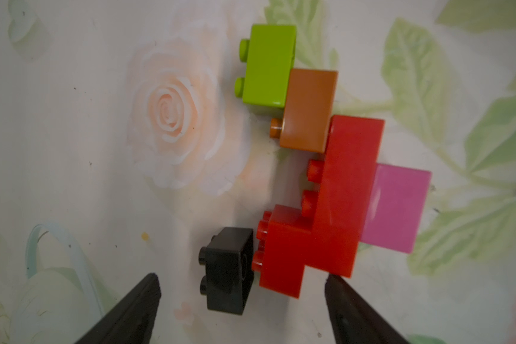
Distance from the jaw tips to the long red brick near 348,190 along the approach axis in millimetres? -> 13 millimetres.
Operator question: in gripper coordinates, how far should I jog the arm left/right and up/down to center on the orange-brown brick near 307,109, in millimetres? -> 28 millimetres to the right, 71 millimetres up.
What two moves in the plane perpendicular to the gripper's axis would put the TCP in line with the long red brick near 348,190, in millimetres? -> 46 millimetres to the right, 41 millimetres up.
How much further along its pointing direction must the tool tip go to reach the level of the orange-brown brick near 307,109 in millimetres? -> 30 millimetres.
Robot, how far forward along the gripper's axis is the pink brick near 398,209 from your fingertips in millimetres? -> 7 millimetres.
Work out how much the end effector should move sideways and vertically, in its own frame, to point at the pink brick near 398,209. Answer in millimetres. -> 65 millimetres to the right, 36 millimetres up.
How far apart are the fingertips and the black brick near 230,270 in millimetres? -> 14 millimetres.
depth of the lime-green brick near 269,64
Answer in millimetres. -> 93 millimetres.
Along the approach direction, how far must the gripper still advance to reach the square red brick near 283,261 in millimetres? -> 8 millimetres.
